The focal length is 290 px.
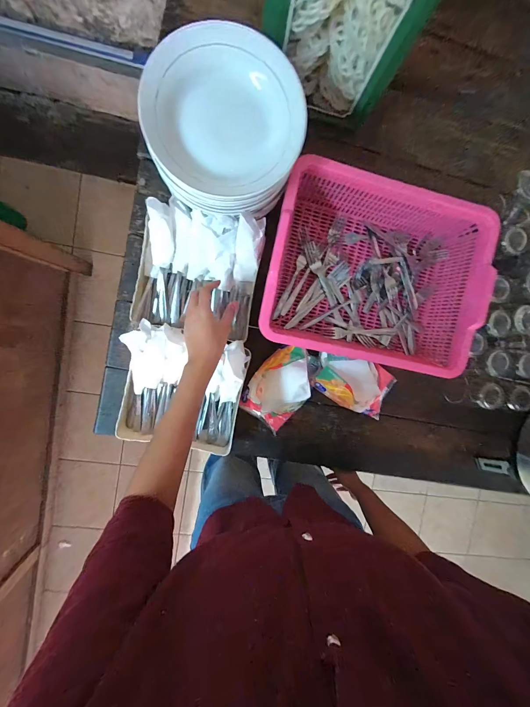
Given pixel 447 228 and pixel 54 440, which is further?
pixel 54 440

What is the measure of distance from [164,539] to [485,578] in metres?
2.05

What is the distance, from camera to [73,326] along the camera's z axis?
1175 mm

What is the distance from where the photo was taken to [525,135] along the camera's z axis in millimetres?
653

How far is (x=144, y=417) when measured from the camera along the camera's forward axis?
55.8 centimetres

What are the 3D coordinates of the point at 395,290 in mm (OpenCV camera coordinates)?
(267, -128, 589)

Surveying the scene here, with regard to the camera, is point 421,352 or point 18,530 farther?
point 18,530

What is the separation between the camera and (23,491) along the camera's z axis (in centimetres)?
95.1

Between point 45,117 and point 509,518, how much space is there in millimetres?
2804

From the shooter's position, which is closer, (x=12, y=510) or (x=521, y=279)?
(x=521, y=279)

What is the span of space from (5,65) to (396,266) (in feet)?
5.05

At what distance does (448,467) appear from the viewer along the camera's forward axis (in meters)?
0.67

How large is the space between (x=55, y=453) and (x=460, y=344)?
1442 mm

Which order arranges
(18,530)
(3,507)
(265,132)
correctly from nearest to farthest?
1. (265,132)
2. (3,507)
3. (18,530)

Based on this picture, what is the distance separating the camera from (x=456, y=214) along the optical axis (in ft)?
1.78

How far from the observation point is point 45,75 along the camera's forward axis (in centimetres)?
104.5

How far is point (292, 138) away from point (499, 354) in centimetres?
55.1

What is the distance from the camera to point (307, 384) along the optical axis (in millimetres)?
549

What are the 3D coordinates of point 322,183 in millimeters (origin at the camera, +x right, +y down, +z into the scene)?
(102, -302, 511)

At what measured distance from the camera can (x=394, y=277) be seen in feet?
1.94

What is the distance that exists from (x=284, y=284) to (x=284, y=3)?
403mm

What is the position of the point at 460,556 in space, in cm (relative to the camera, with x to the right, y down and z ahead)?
(107.7, 111.5, 158.1)

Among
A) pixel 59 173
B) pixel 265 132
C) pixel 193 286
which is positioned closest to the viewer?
pixel 265 132
